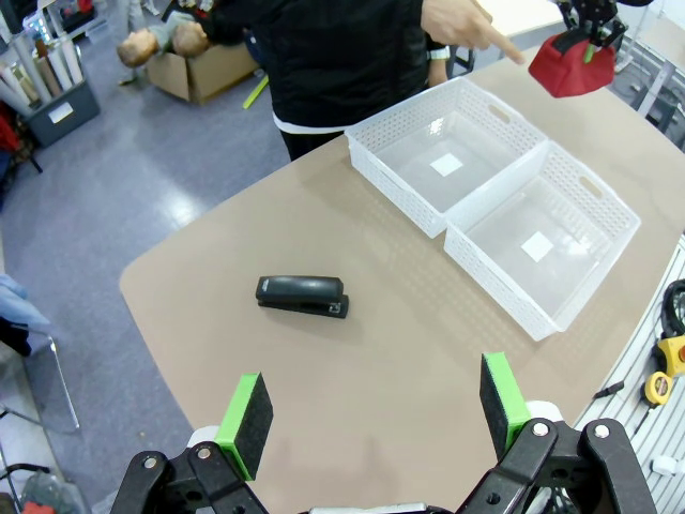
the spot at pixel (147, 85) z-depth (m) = 2.353
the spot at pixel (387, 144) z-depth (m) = 0.656
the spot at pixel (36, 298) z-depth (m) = 1.530
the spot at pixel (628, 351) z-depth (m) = 0.603
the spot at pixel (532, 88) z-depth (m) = 0.781
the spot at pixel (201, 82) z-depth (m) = 2.010
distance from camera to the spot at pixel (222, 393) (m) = 0.459
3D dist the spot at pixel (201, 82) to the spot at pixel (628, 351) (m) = 2.330
